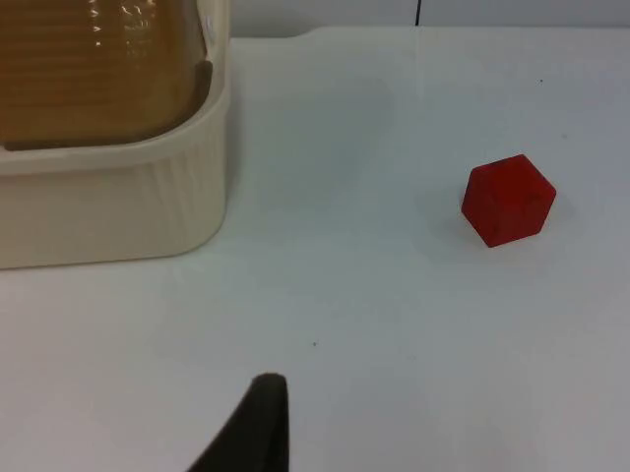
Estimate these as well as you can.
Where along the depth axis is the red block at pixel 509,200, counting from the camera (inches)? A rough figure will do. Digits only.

19

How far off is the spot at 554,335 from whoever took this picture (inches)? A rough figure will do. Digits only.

18

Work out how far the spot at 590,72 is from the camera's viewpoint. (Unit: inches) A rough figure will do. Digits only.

27

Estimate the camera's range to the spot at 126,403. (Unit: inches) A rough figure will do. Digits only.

16

